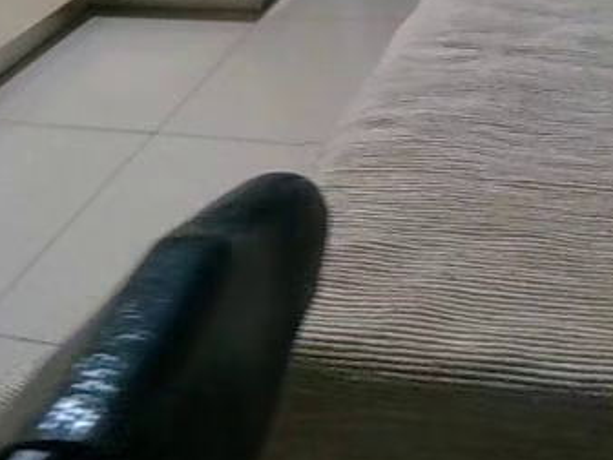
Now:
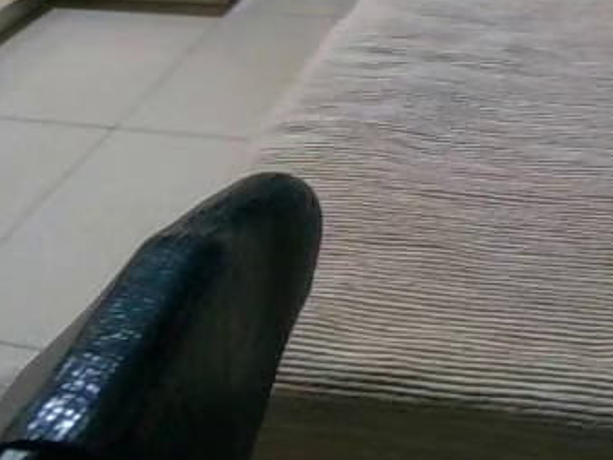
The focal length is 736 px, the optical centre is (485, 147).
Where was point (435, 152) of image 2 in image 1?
[521, 143]
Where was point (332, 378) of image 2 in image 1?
[444, 368]
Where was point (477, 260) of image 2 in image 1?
[576, 249]
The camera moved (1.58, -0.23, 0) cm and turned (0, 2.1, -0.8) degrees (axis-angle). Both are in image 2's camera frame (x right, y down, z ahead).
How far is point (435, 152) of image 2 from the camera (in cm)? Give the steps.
Match in image 1: (521, 143)
Lens distortion: small
Without the rotation = (521, 143) rotated by (0, -2.1, 0.8) degrees = (494, 143)
Parallax in x = 494 − 435 = 59 px
Pixels from centre = 494 − 485 = 9 px
Depth = (focal length × move right − pixels from centre × move ahead) / parallax = (736 × 1.58 − 9 × 0) / 59 = (1162.88 − 0) / 59 = 1162.88 / 59 = 19.7 cm
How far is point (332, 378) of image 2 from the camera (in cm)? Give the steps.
Match in image 1: (444, 368)
Lens distortion: small
Without the rotation = (444, 368) rotated by (0, -2.1, 0.8) degrees = (414, 368)
Parallax in x = 414 − 332 = 82 px
Pixels from centre = 414 − 485 = -71 px
Depth = (focal length × move right − pixels from centre × move ahead) / parallax = (736 × 1.58 − (-71) × 0) / 82 = (1162.88 − 0) / 82 = 1162.88 / 82 = 14.2 cm
